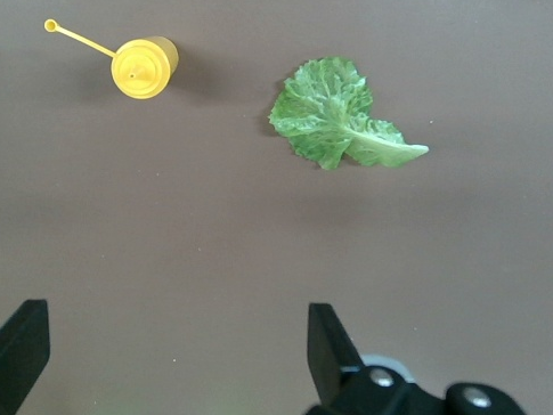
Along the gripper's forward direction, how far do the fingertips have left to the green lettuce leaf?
33.5 cm ahead.
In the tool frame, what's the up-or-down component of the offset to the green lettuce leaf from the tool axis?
Should be 6.7 cm up.
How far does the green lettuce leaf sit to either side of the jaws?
13.5 cm to the right.
